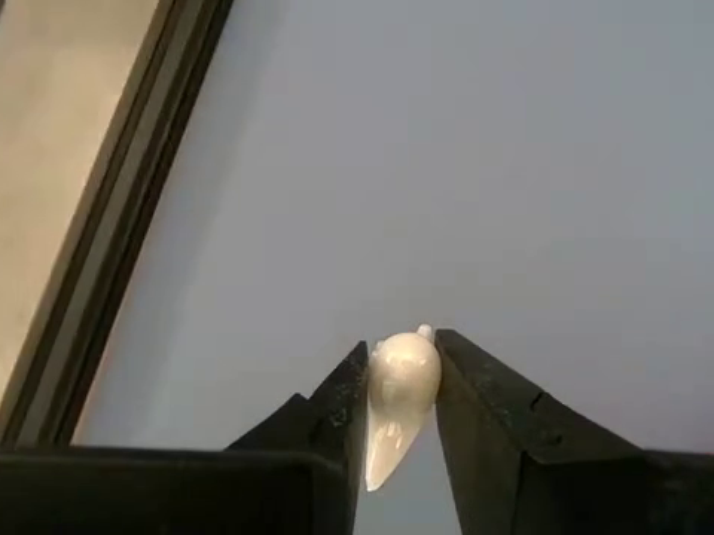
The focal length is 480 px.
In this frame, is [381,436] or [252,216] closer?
[381,436]

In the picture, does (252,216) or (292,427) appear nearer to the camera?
(292,427)

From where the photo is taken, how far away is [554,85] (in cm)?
18.7

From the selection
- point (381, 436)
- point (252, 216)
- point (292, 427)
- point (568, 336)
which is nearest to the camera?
point (292, 427)

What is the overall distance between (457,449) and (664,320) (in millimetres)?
125

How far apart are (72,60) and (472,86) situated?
702 mm

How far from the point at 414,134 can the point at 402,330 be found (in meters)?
0.077

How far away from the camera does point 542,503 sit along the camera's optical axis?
0.166ft

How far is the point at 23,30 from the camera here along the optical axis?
0.702m

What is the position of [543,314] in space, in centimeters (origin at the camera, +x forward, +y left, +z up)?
(17.1, -6.5, -1.7)

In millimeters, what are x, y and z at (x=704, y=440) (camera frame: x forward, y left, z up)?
(157, -112, -56)

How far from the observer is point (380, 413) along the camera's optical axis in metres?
0.091

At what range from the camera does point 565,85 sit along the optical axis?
7.35 inches

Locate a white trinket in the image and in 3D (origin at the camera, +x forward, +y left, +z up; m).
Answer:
(397, 400), at (0.090, -0.008, -0.025)

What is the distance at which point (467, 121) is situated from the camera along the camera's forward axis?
18.9cm

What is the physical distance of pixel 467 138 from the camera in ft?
0.615

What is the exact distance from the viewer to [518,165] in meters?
0.183

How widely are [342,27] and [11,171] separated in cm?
65.1
